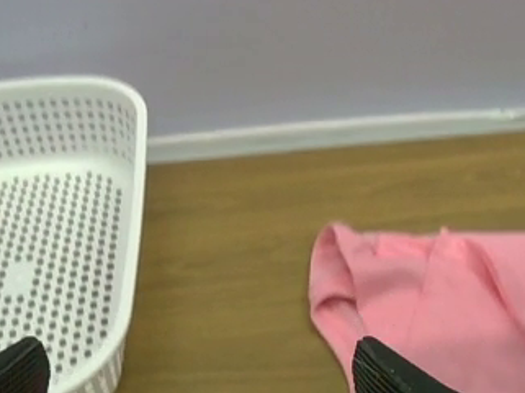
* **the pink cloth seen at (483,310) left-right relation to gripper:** right
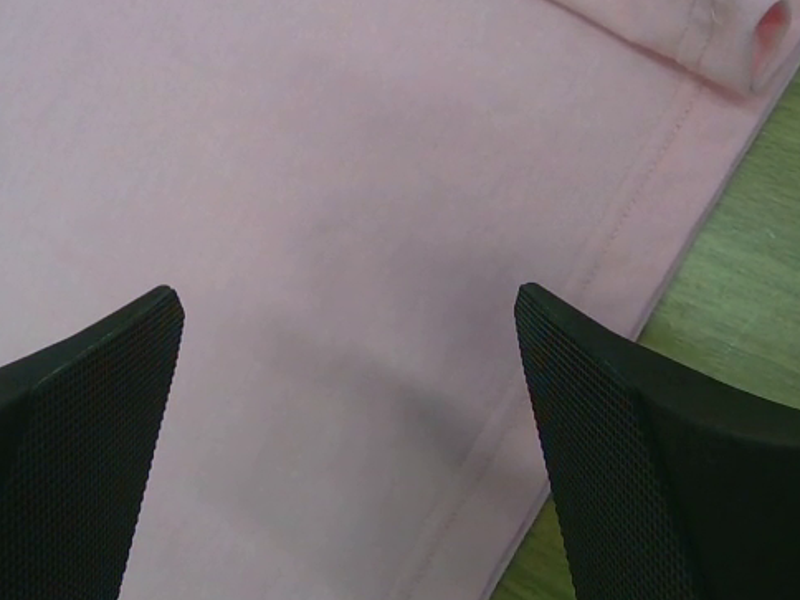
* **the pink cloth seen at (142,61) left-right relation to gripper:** left
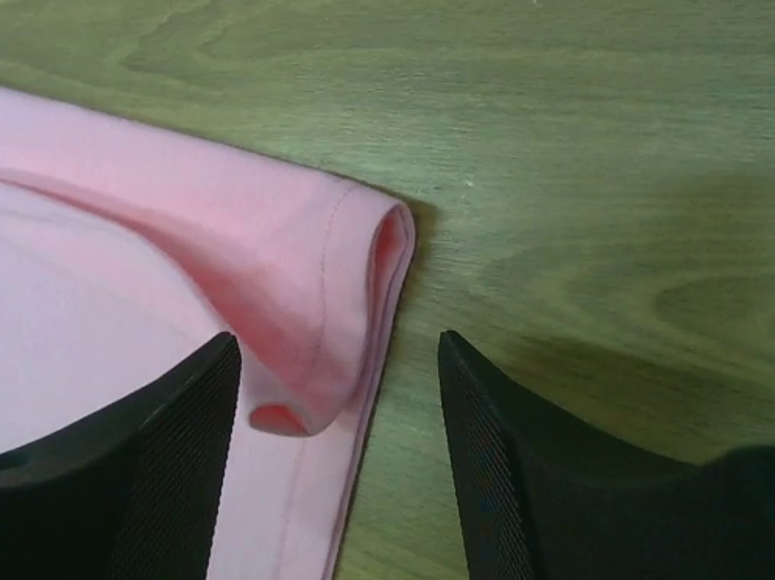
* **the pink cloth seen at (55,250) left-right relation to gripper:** left
